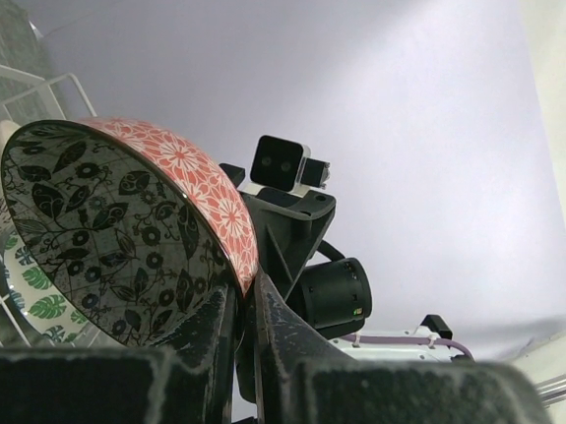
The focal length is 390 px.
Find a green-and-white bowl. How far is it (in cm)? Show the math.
Position in the image: (46, 309)
Edges: (4, 254), (73, 340)
Size in pixels = √((73 - 4)² + (340 - 254)²) = 110 px
True size ≈ 10.1 cm
Depth = focal length × true size / size in pixels = 390 × 10.1 / 110 = 35.8 cm
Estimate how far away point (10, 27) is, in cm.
61.0
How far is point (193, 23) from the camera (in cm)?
72.5
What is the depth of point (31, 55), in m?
0.648
